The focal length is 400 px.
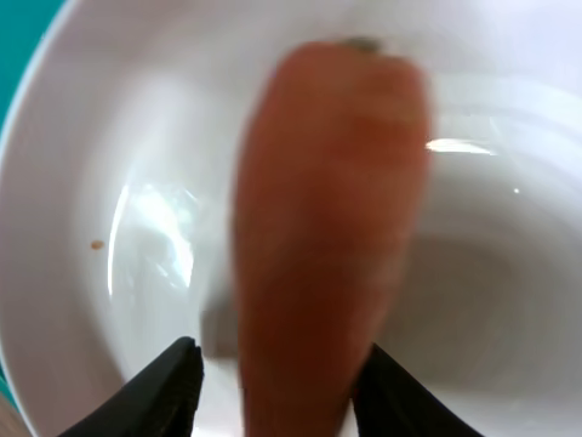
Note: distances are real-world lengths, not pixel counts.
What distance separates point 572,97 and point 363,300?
0.056 m

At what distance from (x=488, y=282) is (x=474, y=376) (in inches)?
1.03

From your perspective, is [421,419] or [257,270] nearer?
[421,419]

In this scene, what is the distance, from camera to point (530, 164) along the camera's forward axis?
79 mm

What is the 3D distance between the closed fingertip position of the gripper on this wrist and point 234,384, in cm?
1.6

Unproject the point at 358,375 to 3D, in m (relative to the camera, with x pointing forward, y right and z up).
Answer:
(0.091, 0.015, -0.036)

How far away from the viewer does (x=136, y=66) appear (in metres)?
0.075

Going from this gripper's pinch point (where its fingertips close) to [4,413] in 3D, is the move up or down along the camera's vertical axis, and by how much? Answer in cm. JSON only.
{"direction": "down", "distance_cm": 2.9}

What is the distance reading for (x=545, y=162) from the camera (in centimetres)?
7.9

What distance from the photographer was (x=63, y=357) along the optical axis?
0.094 m

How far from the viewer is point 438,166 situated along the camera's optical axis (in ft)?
0.265

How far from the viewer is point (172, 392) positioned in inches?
2.88

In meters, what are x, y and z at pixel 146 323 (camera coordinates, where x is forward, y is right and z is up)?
(0.101, -0.038, -0.027)

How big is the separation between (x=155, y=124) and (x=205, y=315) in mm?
47

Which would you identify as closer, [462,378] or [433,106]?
[433,106]

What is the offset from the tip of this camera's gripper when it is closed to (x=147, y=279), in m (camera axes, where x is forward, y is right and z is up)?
(0.002, -0.032, 0.019)

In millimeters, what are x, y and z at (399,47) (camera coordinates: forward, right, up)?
(73, 20, 32)

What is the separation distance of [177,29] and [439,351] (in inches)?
3.59

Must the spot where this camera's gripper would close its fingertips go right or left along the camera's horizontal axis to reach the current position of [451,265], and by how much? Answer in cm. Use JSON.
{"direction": "right", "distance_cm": 4.0}

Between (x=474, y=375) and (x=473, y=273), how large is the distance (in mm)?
28

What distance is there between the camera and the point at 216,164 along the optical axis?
0.086m

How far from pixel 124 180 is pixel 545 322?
0.101 metres

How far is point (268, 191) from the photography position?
0.270 ft

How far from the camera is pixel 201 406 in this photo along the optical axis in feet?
0.354

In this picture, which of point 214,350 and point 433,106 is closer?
point 433,106
